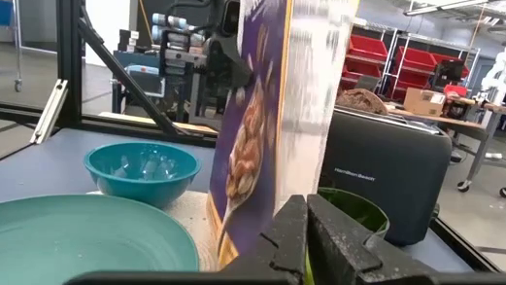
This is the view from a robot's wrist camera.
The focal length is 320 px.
Work out how far the gripper fingertips are from the small teal bowl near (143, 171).
1. 428 millimetres
2. 1183 millimetres
3. 258 millimetres
4. 712 millimetres
1
From the tips of the fingers, how far forward along the approach axis is the green plate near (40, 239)?
1. 53 millimetres
2. 96 millimetres
3. 29 millimetres
4. 177 millimetres
4
Where is the green plate left-right relative to the gripper fingers, and how far?
1. left 254 millimetres
2. right 254 millimetres
1
State the up/down offset of the green plate from the gripper's pointing line in the gripper frame.
1. down 143 millimetres
2. up 143 millimetres
1
